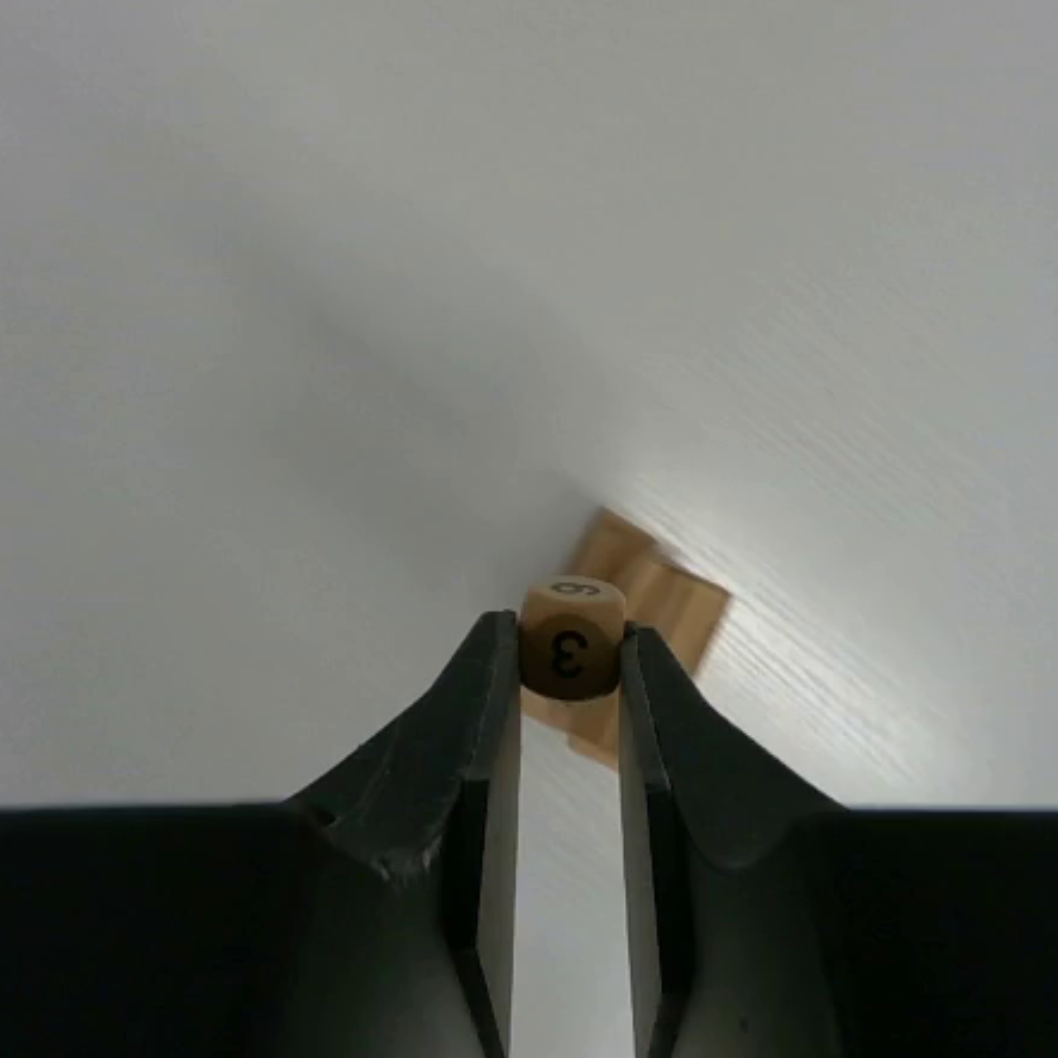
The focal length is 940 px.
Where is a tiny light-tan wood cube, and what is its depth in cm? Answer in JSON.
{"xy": [574, 612], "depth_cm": 13.2}
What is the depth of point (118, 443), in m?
0.371
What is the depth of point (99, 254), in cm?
36.9
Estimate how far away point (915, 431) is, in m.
0.377
